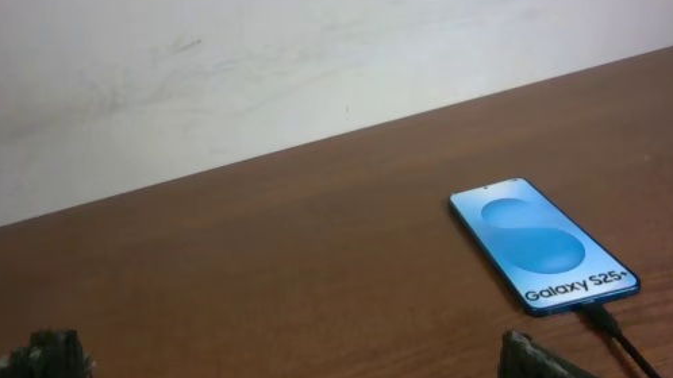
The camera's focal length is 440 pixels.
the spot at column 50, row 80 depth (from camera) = 20.8 inches
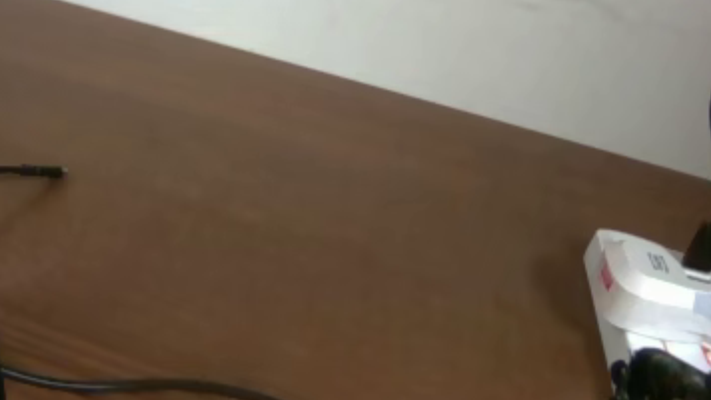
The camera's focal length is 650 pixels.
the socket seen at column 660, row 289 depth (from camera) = 14.0 inches
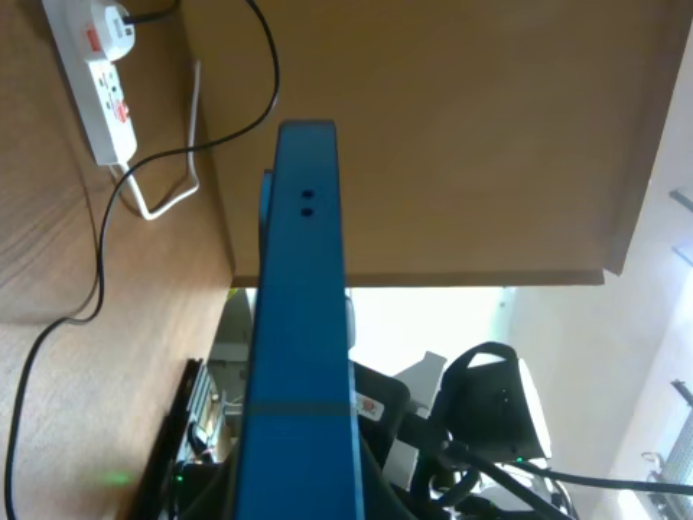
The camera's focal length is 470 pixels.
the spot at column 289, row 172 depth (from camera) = 4.4 inches
